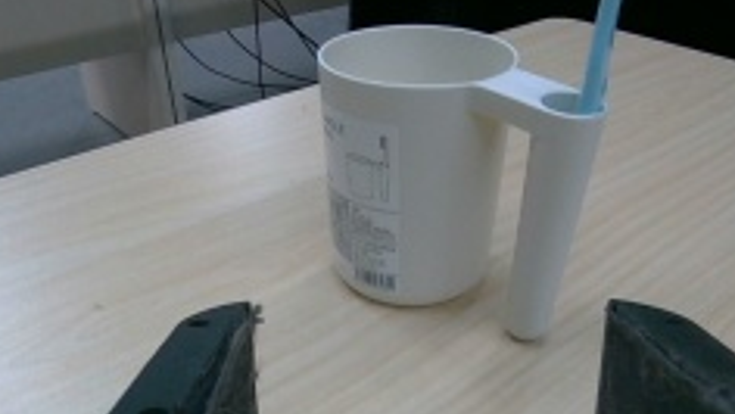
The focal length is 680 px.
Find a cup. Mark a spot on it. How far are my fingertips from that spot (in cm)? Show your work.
Where the fingertips would meet: pixel (434, 347), depth ≈ 11.4 cm
Cup: pixel (412, 163), depth ≈ 24.1 cm
Forward = object depth - fingertip depth = 24.1 - 11.4 = 12.7 cm
Right of the fingertips ≈ 0.3 cm
Down from the fingertips ≈ -5.7 cm
Total distance = √(forward² + right² + down²) = √(12.7² + 0.3² + (-5.7)²) = 13.9 cm
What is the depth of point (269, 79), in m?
2.12
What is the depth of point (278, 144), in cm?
40.9
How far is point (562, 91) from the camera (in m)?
0.22
